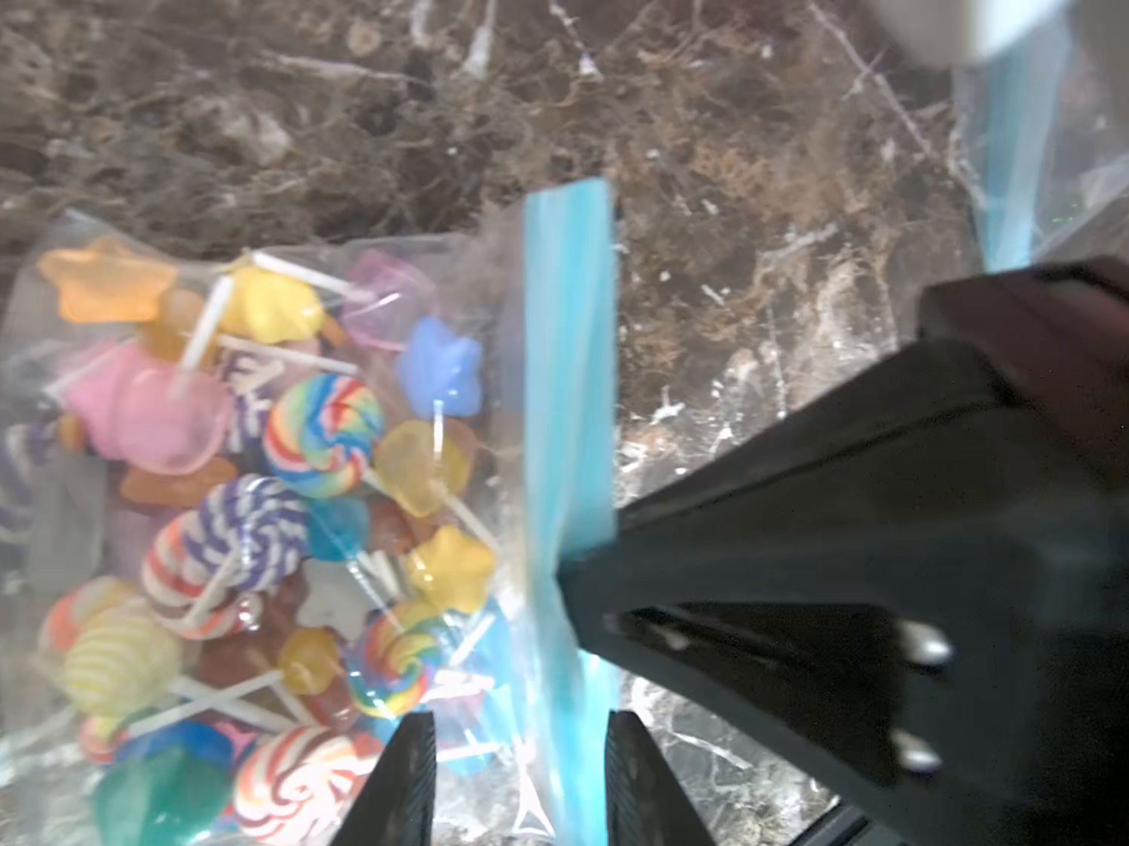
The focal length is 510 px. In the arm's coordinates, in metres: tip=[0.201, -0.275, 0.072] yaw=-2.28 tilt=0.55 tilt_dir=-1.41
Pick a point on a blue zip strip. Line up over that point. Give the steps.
Blue zip strip: pixel (566, 377)
Spot straight below the gripper: (458, 647)
Gap right in the picture ≈ 0.008 m
Gap up in the picture ≈ 0.063 m
Picture right, in the arm's axes = (cos(yaw), sin(yaw)) = (cos(-2.28), sin(-2.28)) = (-0.651, -0.759)
Picture up, in the arm's axes = (-sin(yaw), cos(yaw)) = (0.759, -0.651)
Move = gap right × picture right + gap up × picture up = 0.008 × (-0.651, -0.759) + 0.063 × (0.759, -0.651) = (0.043, -0.047) m
Target = tip + move = (0.201, -0.275) + (0.043, -0.047) = (0.244, -0.322) m
Distance to move = √(0.043² + (-0.047)²) = 0.064 m
Lined up before the move (within 0.02 m)? 0.064 ≥ 0.02, so no
